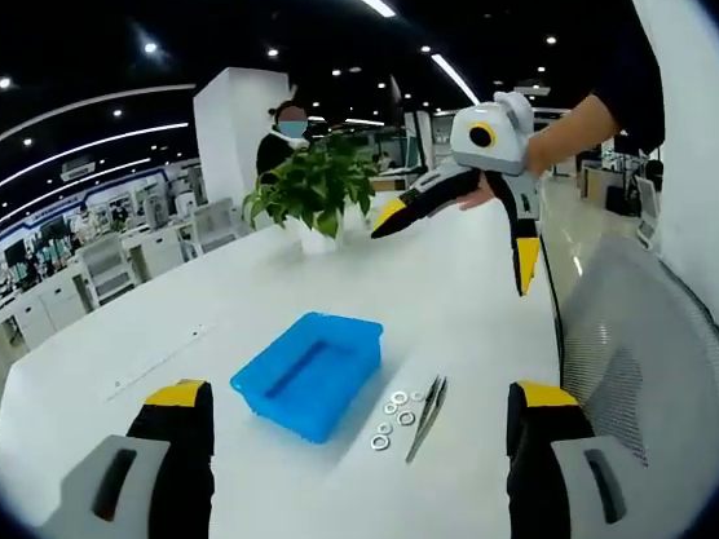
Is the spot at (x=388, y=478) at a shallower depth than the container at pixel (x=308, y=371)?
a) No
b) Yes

b) Yes

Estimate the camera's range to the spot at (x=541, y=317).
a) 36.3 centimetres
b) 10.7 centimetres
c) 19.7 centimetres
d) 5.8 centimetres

a) 36.3 centimetres

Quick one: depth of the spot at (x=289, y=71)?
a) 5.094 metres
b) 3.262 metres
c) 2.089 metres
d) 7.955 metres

b) 3.262 metres

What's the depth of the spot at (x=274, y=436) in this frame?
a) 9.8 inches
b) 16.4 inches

a) 9.8 inches

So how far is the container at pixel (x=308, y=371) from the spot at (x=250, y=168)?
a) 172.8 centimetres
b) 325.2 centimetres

b) 325.2 centimetres

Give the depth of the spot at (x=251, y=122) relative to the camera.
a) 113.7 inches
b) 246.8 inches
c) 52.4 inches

a) 113.7 inches

